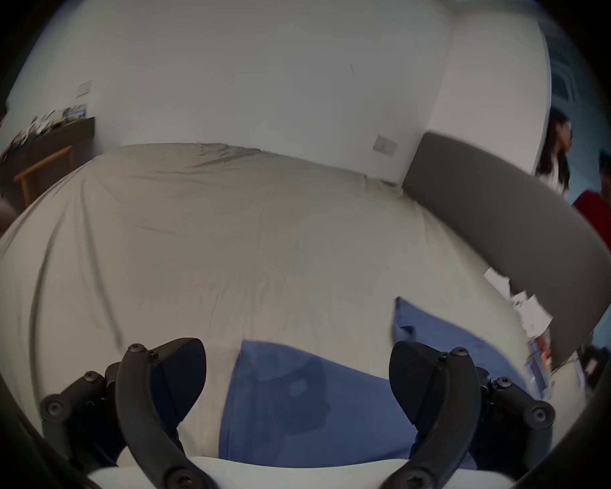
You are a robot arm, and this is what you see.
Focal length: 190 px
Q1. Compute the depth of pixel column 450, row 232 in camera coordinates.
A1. 79.7 centimetres.

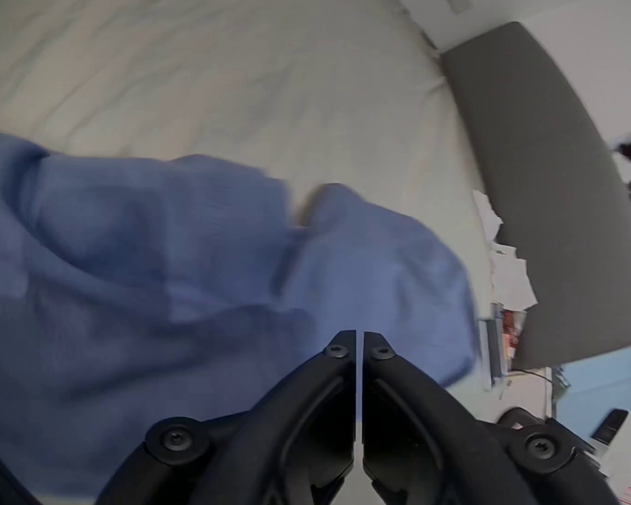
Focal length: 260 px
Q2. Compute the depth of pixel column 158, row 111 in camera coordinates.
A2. 11.4 centimetres.

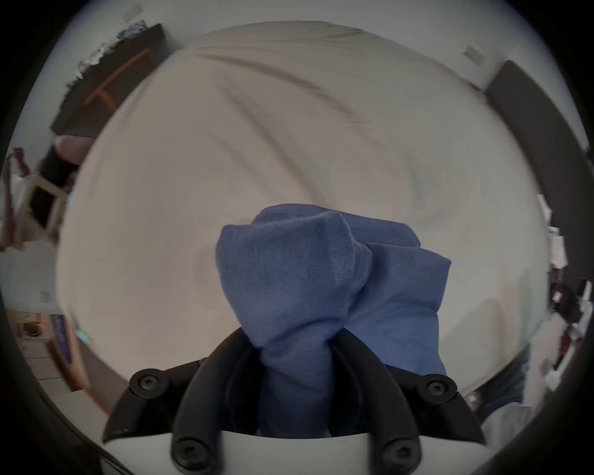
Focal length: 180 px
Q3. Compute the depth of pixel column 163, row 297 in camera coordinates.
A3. 16.0 centimetres.

